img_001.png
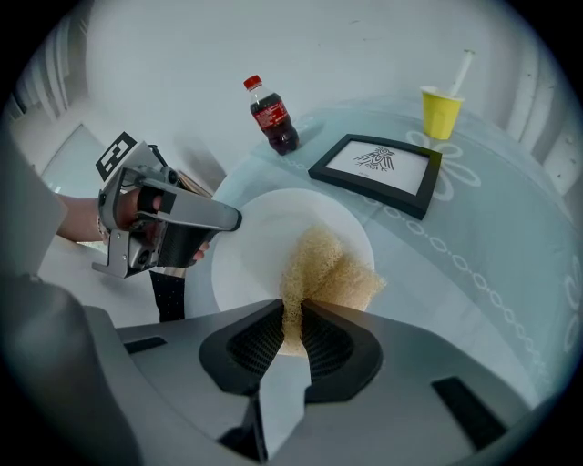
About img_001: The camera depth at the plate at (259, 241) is 14.6 centimeters.
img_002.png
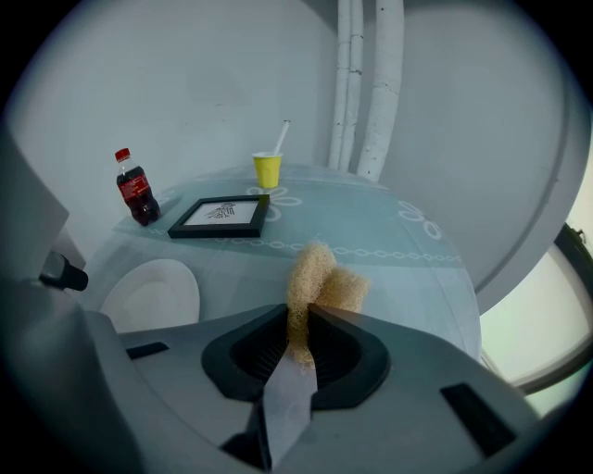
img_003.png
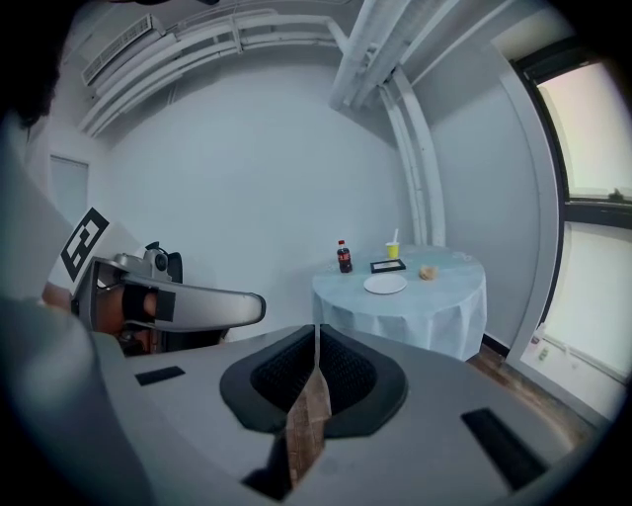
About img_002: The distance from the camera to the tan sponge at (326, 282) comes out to 12.2 centimeters.
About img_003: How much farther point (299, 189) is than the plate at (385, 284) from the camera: 58.0 centimeters.
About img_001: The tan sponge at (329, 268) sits 11.5 centimeters from the camera.
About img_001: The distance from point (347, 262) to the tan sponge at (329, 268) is 1.8 centimeters.
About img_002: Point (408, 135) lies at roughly 37.4 centimeters from the camera.
